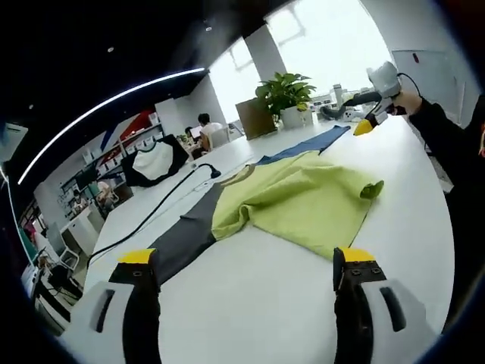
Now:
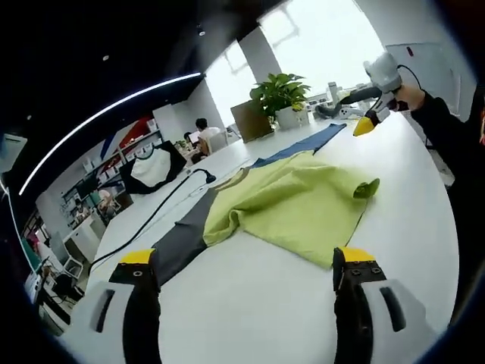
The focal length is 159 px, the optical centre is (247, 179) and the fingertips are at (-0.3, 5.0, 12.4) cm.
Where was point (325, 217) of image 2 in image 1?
[332, 215]
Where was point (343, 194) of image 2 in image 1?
[350, 193]
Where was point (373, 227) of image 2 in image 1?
[376, 226]
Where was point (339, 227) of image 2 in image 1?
[345, 225]
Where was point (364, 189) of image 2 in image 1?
[369, 189]
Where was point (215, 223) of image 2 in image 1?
[224, 217]
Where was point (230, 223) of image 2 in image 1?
[240, 217]
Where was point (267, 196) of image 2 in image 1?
[276, 192]
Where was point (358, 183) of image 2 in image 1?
[365, 184]
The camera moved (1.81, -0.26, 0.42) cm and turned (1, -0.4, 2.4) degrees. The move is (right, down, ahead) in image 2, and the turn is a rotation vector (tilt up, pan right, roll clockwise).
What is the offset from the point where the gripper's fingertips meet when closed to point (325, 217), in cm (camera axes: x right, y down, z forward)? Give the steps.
In image 1: (332, 215)
Lens distortion: too large to triangulate
Estimated depth: about 18.0 cm
Right of the camera: about 9.7 cm
Down from the camera: about 4.8 cm
From the fingertips = (right, down, depth) - fingertips = (9.7, 4.8, 18.0) - (-0.3, 5.0, 12.4) = (10.0, -0.2, 5.6) cm
Between the fingers? no
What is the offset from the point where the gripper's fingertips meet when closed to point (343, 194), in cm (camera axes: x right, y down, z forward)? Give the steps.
In image 1: (350, 193)
Lens distortion: too large to triangulate
Estimated depth: about 17.9 cm
Right of the camera: about 12.4 cm
Down from the camera: about 1.9 cm
From the fingertips = (right, down, depth) - fingertips = (12.4, 1.9, 17.9) - (-0.3, 5.0, 12.4) = (12.7, -3.1, 5.5) cm
Between the fingers? no
